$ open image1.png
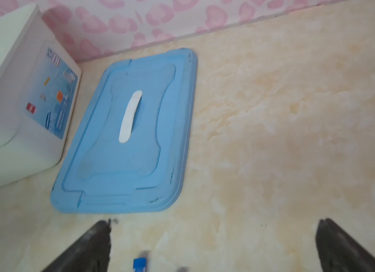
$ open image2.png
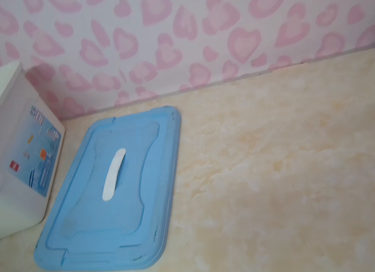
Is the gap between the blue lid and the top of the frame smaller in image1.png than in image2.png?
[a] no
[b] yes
[b]
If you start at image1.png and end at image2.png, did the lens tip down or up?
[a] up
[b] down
[a]
